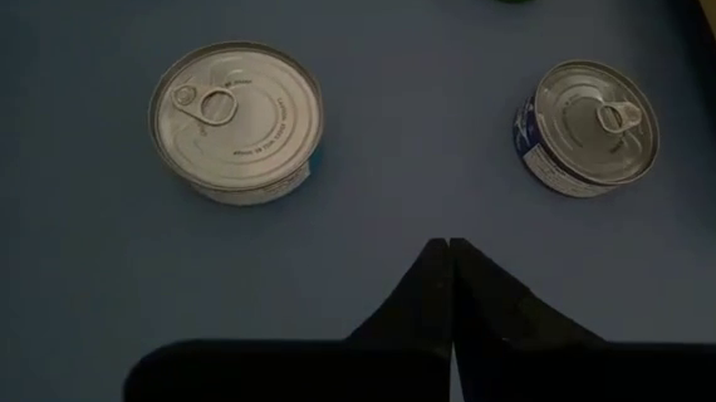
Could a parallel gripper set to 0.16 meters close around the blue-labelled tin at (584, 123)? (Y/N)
Y
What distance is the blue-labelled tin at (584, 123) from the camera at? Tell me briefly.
Depth: 0.253 meters.
